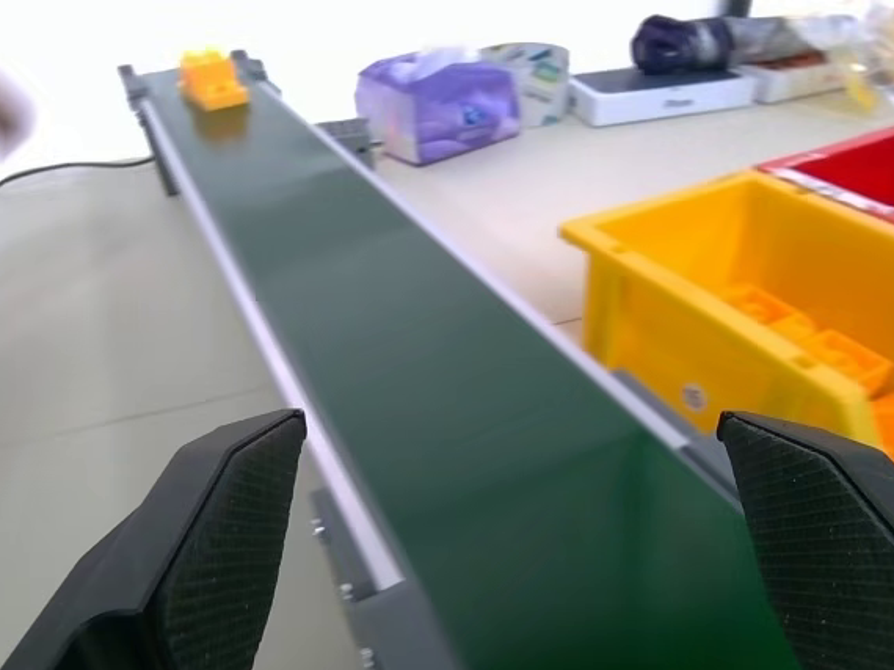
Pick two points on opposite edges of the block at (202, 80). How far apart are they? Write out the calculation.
Real span ≈ 4.3 cm
Edge pixels: (181, 84), (236, 75)
Span in pixels = √((236 − 181)² + (84 − 75)²) = 56 px
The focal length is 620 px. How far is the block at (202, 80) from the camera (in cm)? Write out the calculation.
Distance = focal length × real span ÷ span in pixels = 620 × 4.3 ÷ 56 = 47.6 cm
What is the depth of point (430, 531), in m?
0.148
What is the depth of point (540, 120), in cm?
60.5
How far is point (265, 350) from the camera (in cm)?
21.0
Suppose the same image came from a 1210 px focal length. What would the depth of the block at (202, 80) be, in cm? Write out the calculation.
Distance = focal length × real span ÷ span in pixels = 1210 × 4.3 ÷ 56 = 92.9 cm
